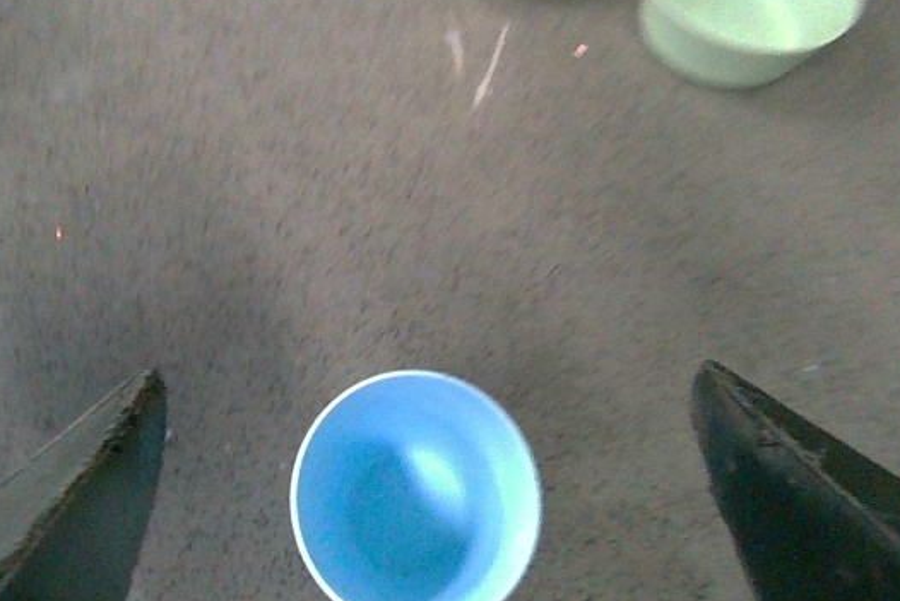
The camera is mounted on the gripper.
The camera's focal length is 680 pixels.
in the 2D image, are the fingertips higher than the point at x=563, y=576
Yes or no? yes
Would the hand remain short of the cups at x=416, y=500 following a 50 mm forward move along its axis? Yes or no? yes
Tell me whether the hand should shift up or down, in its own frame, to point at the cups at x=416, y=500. down
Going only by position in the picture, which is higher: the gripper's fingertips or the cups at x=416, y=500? the gripper's fingertips
